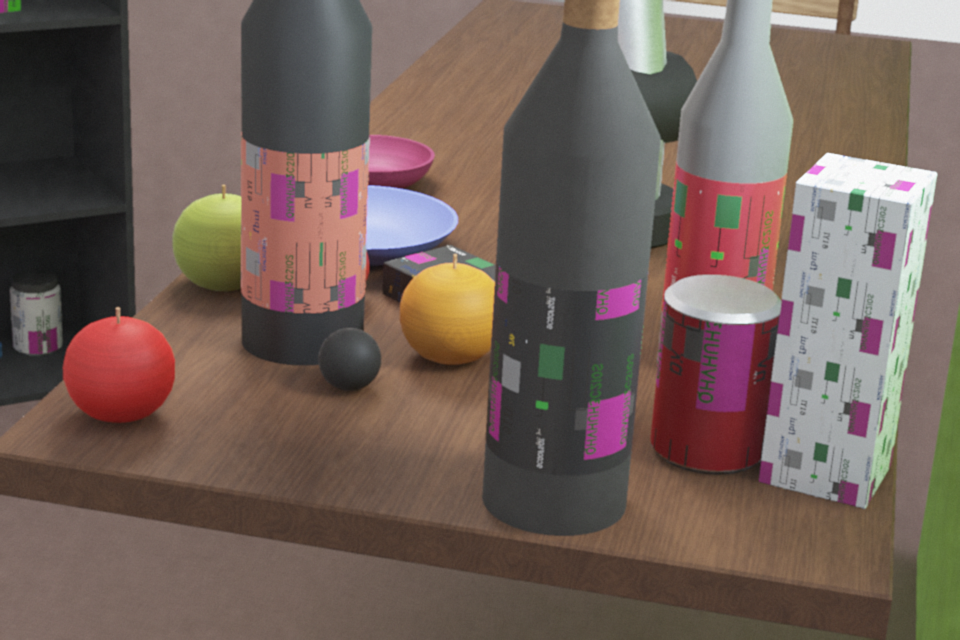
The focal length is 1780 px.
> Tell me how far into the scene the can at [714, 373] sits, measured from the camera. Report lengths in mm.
1097
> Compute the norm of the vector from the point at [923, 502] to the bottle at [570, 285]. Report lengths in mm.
1834
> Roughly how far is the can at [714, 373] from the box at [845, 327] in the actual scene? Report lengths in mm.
86
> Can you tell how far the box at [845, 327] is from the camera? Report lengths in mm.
1061
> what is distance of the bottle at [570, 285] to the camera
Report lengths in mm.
985
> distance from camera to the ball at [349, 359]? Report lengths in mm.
1189
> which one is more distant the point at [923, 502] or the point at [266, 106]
point at [923, 502]
